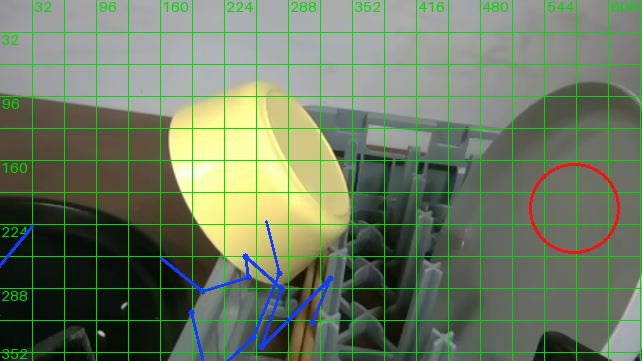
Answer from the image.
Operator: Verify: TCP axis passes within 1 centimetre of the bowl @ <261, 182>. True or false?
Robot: false
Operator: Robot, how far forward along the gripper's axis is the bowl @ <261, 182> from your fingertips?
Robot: ~12.2 centimetres
